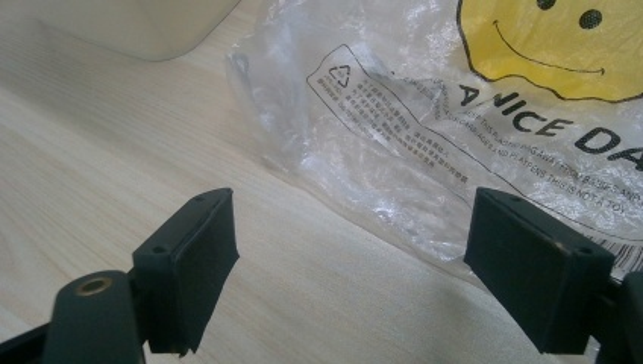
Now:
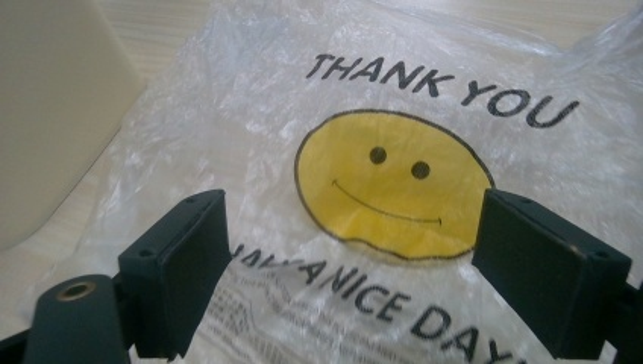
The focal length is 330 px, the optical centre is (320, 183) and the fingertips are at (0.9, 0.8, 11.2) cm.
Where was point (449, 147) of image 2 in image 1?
[628, 0]
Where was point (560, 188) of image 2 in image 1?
out of view
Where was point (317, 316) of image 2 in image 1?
[479, 122]
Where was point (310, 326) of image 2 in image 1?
[472, 129]
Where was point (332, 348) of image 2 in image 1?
[492, 150]
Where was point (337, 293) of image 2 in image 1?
[498, 108]
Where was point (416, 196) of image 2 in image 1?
[579, 45]
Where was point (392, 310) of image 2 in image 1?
[553, 129]
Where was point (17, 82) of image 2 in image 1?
out of view
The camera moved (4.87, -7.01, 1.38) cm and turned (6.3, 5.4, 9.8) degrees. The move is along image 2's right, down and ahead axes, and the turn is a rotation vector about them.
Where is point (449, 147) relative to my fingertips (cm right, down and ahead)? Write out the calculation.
In image 1: (628, 0)
Lens distortion: small
Without the rotation = (628, 0) rotated by (-6.3, -5.4, -9.8) degrees = (532, 15)
Disparity in y = 15 - 147 = -132 px
Pixels from centre = 15 - 183 = -168 px
Depth = (focal length × move down - pixels from centre × move ahead) / disparity = (330 × (-7.01) - (-168) × 1.38) / (-132) = (-2313.3 - (-231.84)) / (-132) = -2081.46 / (-132) = 15.8 cm
Right of the camera = (x - centre x) × depth / focal length = (449 - 320) × 15.8 / 330 = 6.2 cm
Down from the camera = (y - centre y) × depth / focal length = (147 - 183) × 15.8 / 330 = -1.7 cm
Offset = (right, down, depth) - fingertips = (6.2, -1.7, 15.8) - (0.9, 0.8, 11.2) = (5.3, -2.5, 4.6) cm
Between the fingers? no
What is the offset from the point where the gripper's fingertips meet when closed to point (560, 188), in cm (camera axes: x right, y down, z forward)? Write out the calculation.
In image 1: out of view, so can't triangulate
Depth by eye ≈ 14.2 cm
Right of the camera = (x - centre x) × depth / focal length = (560 - 320) × 14.2 / 330 = 10.3 cm
Down from the camera = (y - centre y) × depth / focal length = (188 - 183) × 14.2 / 330 = 0.2 cm
Offset = (right, down, depth) - fingertips = (10.3, 0.2, 14.2) - (0.9, 0.8, 11.2) = (9.4, -0.6, 3.0) cm
Between the fingers? no
